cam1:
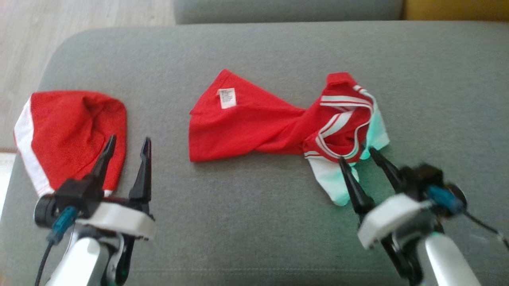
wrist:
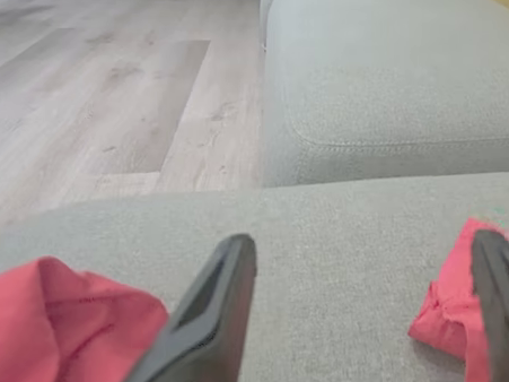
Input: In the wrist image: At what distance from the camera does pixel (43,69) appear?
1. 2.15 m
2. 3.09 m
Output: 1.
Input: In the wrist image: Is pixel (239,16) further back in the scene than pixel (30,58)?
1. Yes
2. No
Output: 1.
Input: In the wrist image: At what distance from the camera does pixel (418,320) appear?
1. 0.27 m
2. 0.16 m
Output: 1.
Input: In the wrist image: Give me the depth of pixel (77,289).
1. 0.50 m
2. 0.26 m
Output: 2.
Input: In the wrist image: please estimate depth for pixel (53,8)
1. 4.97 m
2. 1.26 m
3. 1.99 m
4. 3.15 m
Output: 4.
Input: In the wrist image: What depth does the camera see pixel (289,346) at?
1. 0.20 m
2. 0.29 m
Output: 2.
